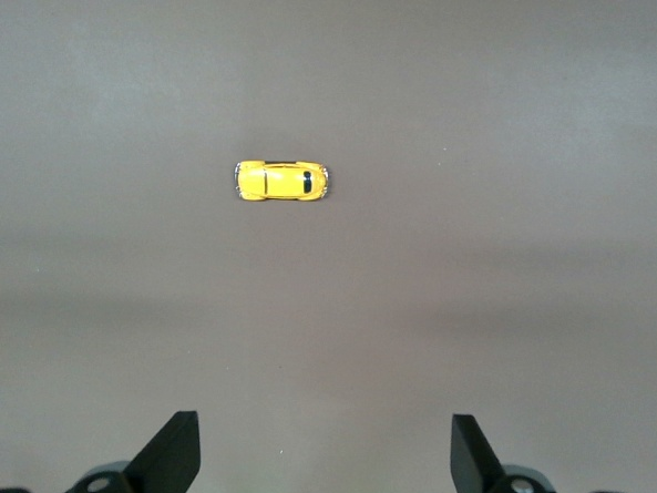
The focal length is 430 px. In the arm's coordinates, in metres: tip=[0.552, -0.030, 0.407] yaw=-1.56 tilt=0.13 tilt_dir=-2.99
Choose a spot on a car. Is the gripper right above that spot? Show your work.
Car: at (262, 180)
Where the gripper would land: (339, 238)
Error right in the image: about -0.090 m
Error up in the image: about 0.078 m
Image right, in the arm's axes = (cos(yaw), sin(yaw)) = (cos(-1.56), sin(-1.56)) = (0.011, -1.000)
Image up, in the arm's axes = (-sin(yaw), cos(yaw)) = (1.000, 0.011)
Move = error right * image right + error up * image up = -0.090 * (0.011, -1.000) + 0.078 * (1.000, 0.011) = (0.077, 0.091) m
New position = tip + move = (0.552, -0.030) + (0.077, 0.091) = (0.629, 0.061) m
Distance to move = sqrt(0.077^2 + 0.091^2) = 0.119 m
Lined up (within 0.02 m)? 0.119 >= 0.02, so no
